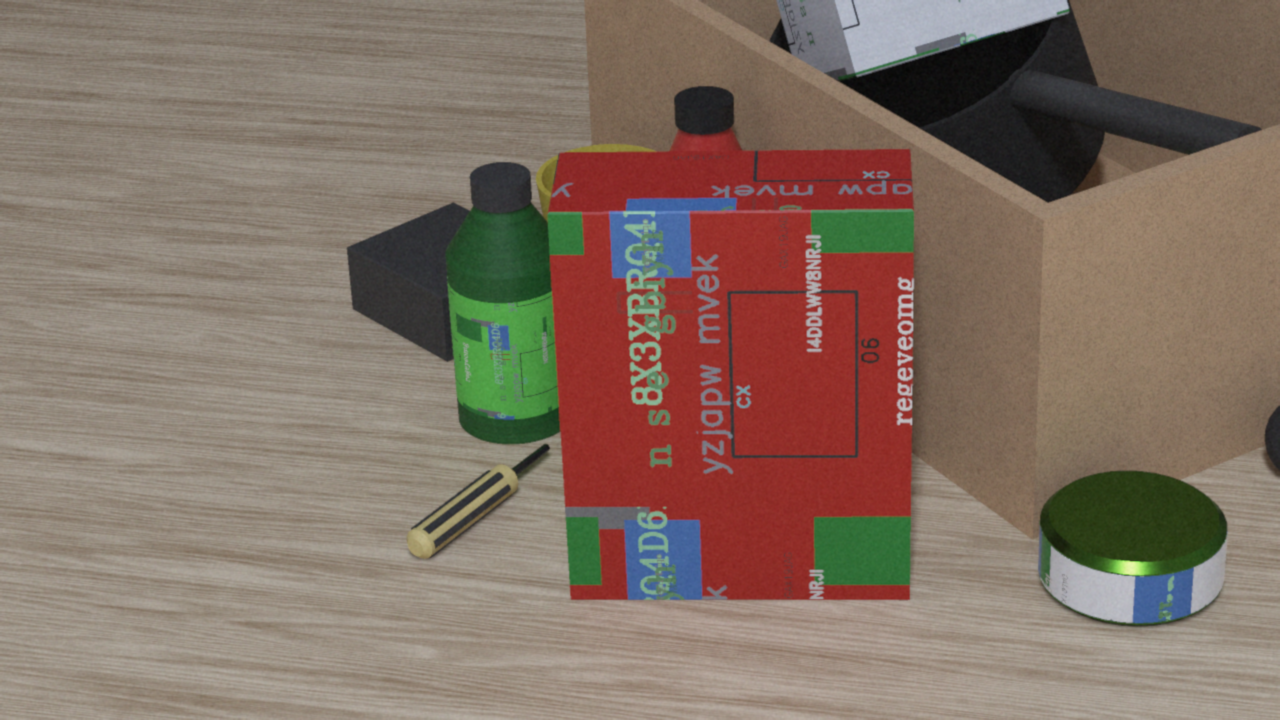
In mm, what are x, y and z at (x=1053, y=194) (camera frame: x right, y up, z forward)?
(223, 89, 1578)

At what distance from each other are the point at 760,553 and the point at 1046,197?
1.118ft

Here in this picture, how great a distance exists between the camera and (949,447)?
4.667 ft

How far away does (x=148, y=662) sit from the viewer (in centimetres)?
132.4

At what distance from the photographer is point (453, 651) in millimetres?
1322

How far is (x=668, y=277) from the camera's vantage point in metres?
1.26

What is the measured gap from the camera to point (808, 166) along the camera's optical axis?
128.2cm

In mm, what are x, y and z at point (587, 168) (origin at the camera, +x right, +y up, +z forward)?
(-23, 84, 1289)

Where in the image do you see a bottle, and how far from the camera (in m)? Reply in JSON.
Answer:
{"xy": [503, 312], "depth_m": 1.437}

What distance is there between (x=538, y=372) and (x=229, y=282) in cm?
25.8

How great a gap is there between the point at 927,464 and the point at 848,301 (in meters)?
0.20

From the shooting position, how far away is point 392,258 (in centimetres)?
157.0

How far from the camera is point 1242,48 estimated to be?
159.2 centimetres

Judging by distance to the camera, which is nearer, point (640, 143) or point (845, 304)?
point (845, 304)

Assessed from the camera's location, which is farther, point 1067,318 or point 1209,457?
point 1209,457

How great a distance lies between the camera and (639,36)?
1569 millimetres

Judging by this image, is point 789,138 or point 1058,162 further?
point 1058,162

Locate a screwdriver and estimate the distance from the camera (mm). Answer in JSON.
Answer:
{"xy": [467, 507], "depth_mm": 1400}

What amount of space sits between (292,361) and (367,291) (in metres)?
0.06
